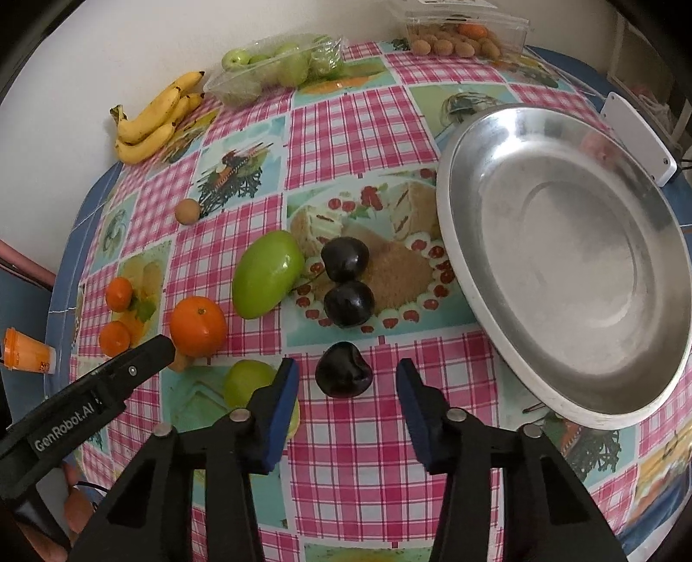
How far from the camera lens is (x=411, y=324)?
14.3cm

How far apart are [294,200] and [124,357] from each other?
0.16 metres

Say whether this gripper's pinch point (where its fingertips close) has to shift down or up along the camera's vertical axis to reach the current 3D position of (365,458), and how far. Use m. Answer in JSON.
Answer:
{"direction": "down", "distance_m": 0.052}

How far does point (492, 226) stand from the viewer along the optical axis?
143 mm

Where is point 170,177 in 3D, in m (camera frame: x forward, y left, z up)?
(0.260, 0.221, 0.153)

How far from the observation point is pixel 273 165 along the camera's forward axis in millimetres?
209

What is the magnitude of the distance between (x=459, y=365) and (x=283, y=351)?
0.338ft

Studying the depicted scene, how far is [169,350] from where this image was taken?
5.19 inches

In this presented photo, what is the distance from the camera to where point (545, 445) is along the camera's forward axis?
53 mm

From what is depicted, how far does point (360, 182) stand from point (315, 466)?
18.8cm

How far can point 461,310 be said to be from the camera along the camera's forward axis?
0.14m

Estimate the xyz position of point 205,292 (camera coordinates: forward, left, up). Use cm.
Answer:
(18.7, 10.8, 0.3)

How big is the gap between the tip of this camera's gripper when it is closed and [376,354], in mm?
22

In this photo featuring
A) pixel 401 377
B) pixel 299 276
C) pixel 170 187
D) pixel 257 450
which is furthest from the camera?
pixel 170 187

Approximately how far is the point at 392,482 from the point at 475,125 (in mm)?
225

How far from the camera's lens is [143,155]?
305 mm

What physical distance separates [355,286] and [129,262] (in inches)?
10.87

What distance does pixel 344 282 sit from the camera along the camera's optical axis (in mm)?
137

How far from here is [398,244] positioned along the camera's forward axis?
0.522ft

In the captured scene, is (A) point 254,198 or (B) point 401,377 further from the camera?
(A) point 254,198

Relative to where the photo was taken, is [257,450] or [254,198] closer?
[257,450]

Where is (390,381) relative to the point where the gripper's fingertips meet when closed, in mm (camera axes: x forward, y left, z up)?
(7, -24, -9)

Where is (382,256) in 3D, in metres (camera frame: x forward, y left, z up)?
(0.159, -0.023, 0.025)

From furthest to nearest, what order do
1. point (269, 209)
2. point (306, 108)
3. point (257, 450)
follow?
point (306, 108)
point (269, 209)
point (257, 450)

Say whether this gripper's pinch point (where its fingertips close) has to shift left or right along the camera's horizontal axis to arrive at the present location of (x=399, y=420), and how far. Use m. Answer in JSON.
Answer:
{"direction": "right", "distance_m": 0.028}

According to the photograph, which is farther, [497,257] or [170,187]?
[170,187]

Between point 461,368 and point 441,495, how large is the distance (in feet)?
0.24
